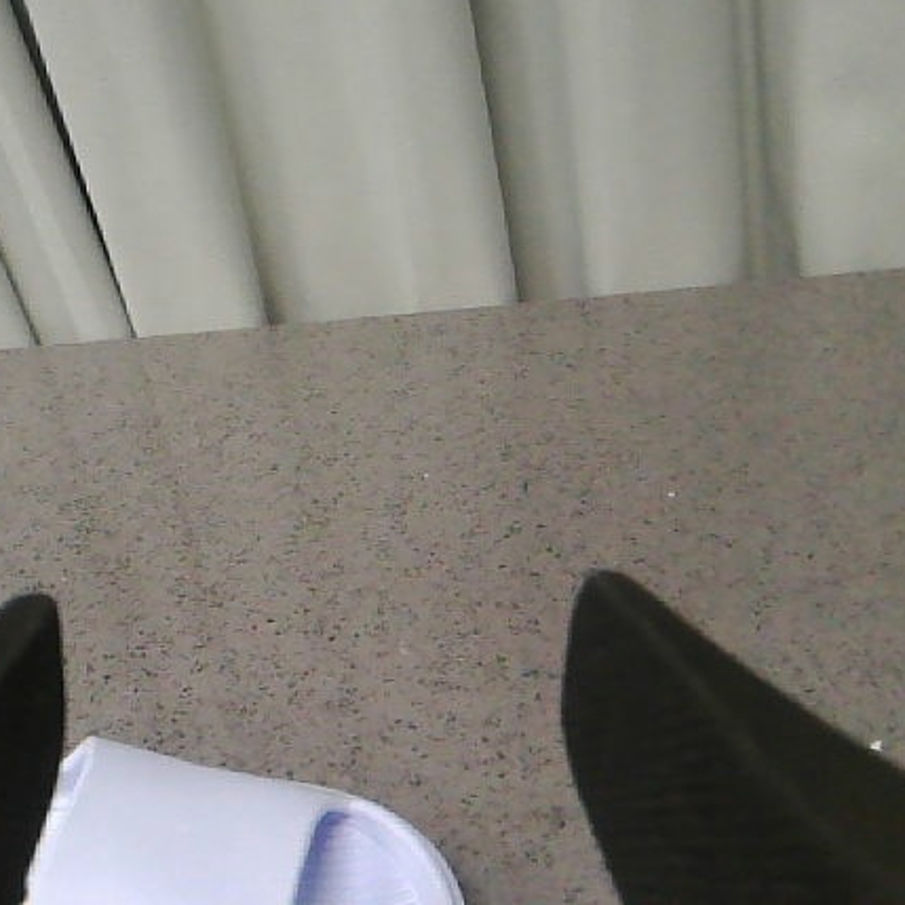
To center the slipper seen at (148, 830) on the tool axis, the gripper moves 5.0 cm left and 16.8 cm down.
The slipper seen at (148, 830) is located 23.0 cm from the end effector's fingertips.
